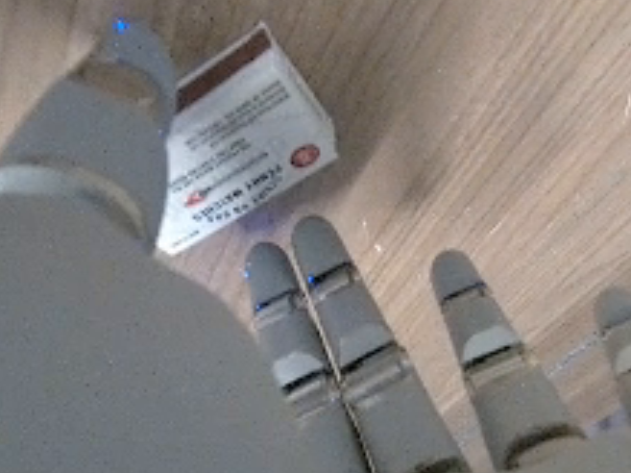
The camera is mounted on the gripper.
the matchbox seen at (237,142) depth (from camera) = 15.4 cm.
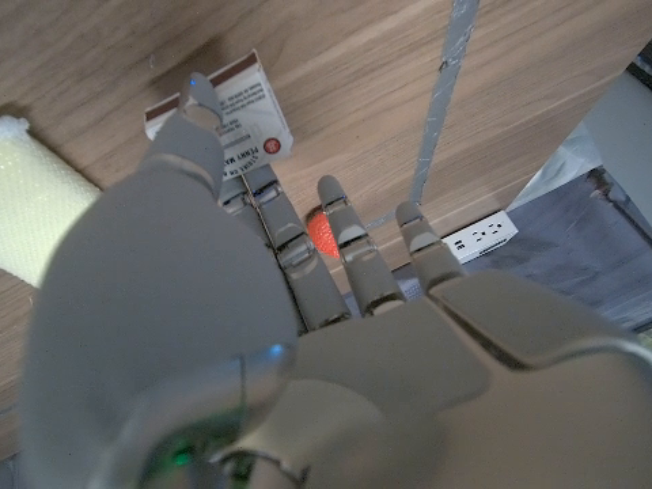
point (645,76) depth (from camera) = 141.7 cm.
